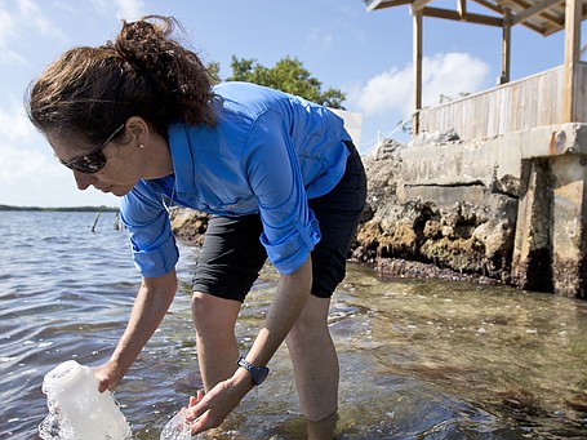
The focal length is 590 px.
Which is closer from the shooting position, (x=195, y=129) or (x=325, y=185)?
(x=195, y=129)

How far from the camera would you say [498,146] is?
684 cm

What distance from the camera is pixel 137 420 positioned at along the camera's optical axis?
2716 mm

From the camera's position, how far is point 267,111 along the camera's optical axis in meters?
1.89

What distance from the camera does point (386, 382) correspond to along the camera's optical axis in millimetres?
3054

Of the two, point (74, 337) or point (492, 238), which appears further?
point (492, 238)

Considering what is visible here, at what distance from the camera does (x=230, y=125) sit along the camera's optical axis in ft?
5.81

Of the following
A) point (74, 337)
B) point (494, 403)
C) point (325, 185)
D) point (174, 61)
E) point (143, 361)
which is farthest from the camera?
point (74, 337)

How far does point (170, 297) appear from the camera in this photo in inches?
95.9

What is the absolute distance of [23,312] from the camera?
5428 millimetres

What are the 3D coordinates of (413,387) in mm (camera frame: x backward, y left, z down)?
(-2947, -613, 857)

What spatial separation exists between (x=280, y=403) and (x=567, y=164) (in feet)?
15.0

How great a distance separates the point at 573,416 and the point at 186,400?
184 cm

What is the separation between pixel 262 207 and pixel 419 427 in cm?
130

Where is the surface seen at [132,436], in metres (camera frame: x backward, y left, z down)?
(-2.48, 0.68, 0.92)

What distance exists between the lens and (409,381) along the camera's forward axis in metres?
3.07

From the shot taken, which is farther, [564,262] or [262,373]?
[564,262]

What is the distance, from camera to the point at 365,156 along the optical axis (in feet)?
32.7

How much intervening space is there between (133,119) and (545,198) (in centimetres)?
560

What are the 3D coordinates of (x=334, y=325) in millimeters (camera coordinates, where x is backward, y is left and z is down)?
(-4660, -331, 847)

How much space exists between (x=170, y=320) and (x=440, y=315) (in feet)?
7.69

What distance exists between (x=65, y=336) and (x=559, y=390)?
347cm

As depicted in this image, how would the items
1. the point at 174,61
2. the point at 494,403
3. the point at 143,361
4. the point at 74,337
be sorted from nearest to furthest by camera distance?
the point at 174,61
the point at 494,403
the point at 143,361
the point at 74,337
